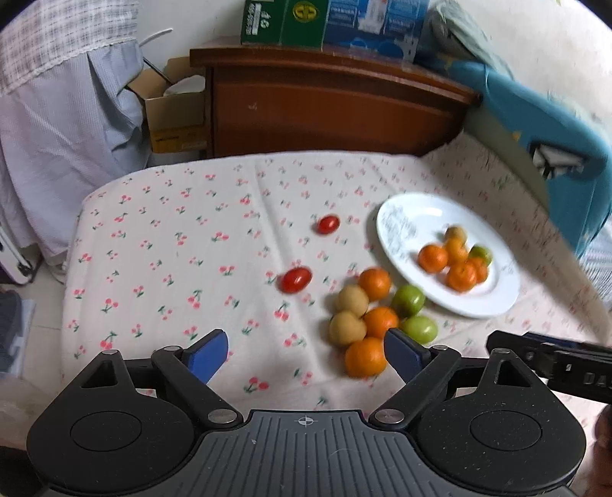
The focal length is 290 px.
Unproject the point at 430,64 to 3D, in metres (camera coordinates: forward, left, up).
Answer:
(0.504, -0.290, 0.467)

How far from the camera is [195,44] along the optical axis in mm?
572

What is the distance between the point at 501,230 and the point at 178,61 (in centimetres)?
86.1

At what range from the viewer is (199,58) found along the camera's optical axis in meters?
0.301

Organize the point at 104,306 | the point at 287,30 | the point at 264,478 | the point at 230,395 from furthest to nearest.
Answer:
the point at 287,30 → the point at 104,306 → the point at 230,395 → the point at 264,478

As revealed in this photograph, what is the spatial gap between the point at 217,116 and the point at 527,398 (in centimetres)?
47.0

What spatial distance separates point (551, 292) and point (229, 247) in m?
0.441

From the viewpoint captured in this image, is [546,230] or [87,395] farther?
[546,230]

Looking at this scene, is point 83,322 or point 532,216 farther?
point 532,216

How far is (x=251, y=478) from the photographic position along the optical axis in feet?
0.132

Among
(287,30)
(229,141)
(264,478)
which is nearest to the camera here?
(264,478)

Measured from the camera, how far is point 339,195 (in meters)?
0.366

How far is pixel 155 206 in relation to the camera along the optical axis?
305 millimetres

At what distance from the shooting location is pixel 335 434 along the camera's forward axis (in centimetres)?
5.3

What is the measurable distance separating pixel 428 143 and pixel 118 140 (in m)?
0.611

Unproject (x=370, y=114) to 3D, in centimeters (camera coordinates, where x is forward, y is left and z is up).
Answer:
(42.2, -10.7, 24.9)

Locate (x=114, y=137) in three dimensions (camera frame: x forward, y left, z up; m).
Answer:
(0.432, 0.382, 0.251)

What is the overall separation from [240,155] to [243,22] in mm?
224

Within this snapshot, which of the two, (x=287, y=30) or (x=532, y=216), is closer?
(x=287, y=30)

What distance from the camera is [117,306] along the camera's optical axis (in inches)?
8.43

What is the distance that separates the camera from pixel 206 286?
0.246 meters

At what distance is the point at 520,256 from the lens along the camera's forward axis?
0.344 m

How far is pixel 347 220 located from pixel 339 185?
0.072 meters
